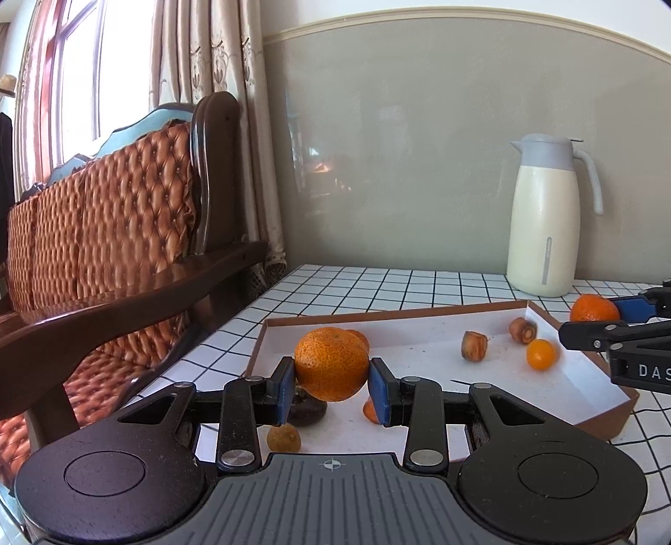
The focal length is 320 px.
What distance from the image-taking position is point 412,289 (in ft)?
1.799

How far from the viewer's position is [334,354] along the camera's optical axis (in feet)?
0.464

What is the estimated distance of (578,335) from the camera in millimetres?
160

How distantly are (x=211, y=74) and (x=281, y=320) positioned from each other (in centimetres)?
63.3

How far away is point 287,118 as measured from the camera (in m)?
0.676

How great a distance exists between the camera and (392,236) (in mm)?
683

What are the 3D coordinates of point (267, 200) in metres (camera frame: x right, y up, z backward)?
(-0.150, 0.162, -0.699)

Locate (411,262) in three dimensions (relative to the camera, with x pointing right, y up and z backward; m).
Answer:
(0.164, 0.022, -0.685)

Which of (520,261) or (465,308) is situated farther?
(520,261)

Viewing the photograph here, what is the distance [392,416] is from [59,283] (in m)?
1.146

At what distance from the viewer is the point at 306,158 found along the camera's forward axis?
692 millimetres

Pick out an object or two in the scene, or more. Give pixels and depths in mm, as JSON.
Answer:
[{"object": "round orange mandarin", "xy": [331, 364], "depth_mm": 139}, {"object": "shallow brown-rimmed white cardboard tray", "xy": [582, 384], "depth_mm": 246}]

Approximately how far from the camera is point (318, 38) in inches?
23.30

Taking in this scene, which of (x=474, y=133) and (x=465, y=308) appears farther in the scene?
(x=474, y=133)

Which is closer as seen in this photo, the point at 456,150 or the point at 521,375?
the point at 521,375

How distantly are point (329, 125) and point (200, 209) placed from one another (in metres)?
0.323

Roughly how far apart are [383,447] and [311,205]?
57.9 centimetres

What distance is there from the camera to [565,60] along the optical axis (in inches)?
17.02
